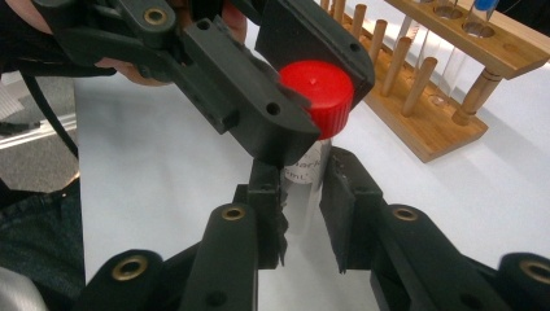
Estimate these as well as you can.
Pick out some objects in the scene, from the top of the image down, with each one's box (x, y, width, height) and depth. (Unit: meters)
wooden test tube rack: [365, 0, 185, 162], 0.243 m
glass test tube: [429, 47, 38, 58], 0.243 m

